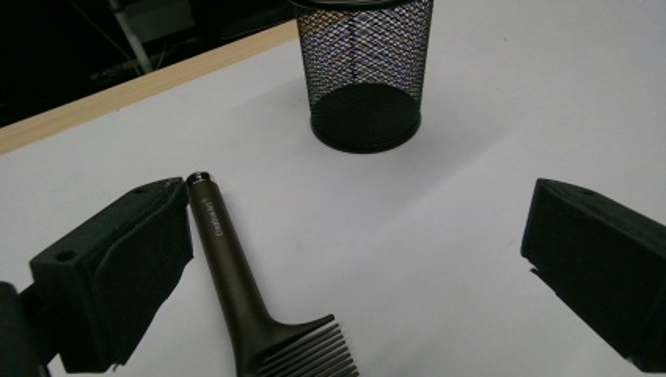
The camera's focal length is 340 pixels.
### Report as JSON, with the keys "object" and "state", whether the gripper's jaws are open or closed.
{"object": "gripper jaws", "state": "open"}

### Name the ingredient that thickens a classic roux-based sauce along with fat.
Flour

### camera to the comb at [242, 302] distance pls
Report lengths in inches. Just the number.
6.1

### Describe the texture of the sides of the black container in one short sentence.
Its sides are a see-through wire mesh.

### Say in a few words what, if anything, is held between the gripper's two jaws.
Nothing is gripped

